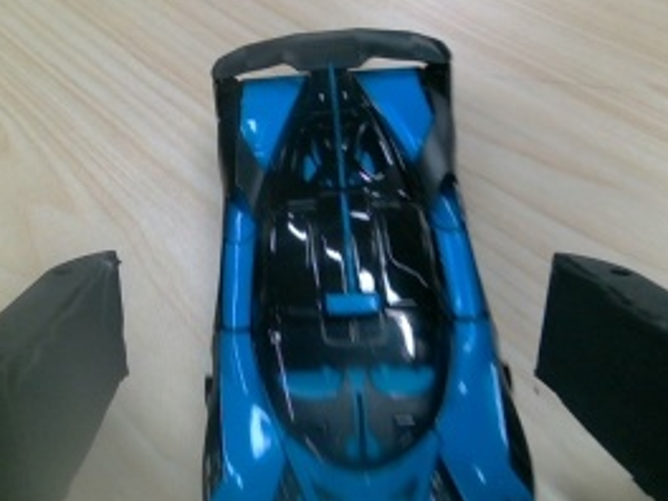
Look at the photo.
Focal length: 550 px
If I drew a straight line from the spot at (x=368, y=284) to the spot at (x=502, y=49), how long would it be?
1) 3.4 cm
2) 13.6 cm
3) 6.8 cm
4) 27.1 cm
2)
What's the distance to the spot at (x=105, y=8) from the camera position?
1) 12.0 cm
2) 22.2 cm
2)
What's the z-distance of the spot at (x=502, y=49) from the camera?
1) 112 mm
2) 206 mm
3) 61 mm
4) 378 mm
2)
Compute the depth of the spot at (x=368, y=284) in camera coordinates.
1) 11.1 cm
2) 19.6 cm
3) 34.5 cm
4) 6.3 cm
1)
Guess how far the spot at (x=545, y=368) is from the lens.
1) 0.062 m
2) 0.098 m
2)
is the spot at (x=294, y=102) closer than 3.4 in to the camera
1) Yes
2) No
2)
